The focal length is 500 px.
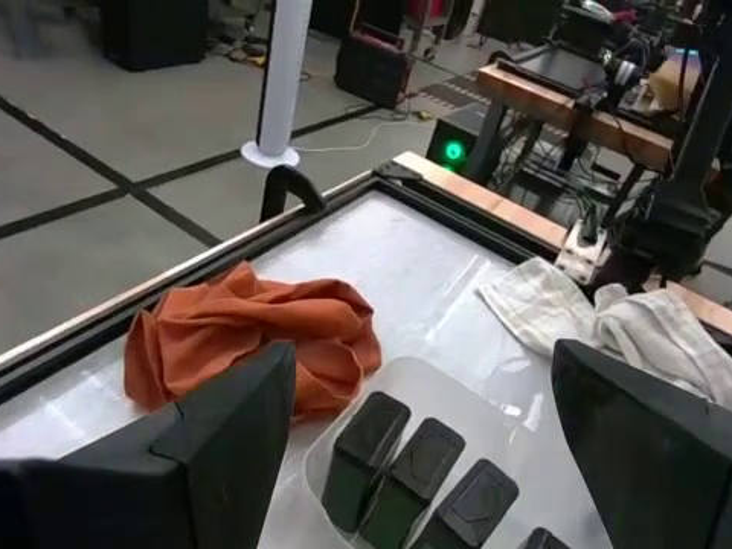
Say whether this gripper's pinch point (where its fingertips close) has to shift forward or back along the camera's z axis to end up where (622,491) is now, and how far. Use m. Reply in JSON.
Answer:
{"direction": "back", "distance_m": 0.030}

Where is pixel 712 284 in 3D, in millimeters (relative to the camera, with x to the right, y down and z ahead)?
(1967, 56, 2703)

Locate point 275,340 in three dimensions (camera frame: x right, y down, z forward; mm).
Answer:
(-75, 55, 413)

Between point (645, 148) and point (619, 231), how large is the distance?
3.373ft

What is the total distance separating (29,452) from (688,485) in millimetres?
397

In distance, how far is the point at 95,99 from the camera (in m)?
2.712

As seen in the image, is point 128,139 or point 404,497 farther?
point 128,139

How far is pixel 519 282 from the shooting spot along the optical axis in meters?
0.607

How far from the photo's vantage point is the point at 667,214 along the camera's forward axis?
0.545 meters

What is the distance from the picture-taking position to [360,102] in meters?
3.572

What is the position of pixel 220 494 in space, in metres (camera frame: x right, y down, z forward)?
(-0.020, 0.030, 0.068)

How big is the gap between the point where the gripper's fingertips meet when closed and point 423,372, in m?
0.266

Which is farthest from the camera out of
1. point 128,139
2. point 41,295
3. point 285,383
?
point 128,139

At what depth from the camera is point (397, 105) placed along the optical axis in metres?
3.664

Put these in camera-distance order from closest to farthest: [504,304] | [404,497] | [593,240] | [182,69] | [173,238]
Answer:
[404,497] < [504,304] < [593,240] < [173,238] < [182,69]

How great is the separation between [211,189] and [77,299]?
85.3cm

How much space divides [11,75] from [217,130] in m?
1.134

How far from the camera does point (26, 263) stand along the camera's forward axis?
1667 mm

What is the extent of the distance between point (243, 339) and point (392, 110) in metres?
3.439

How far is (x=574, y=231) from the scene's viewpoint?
0.760 meters

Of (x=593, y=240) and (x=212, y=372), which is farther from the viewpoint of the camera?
(x=593, y=240)

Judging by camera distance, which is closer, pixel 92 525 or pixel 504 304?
pixel 92 525

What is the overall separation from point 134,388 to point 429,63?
508.2 centimetres

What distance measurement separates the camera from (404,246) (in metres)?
0.650

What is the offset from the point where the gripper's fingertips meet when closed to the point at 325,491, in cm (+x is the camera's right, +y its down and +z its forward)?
(-4.0, 11.9, 20.6)

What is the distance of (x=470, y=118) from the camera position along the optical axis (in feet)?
7.460

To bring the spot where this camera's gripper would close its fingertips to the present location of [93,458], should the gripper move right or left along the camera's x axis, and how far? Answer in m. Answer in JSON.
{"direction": "left", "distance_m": 0.046}
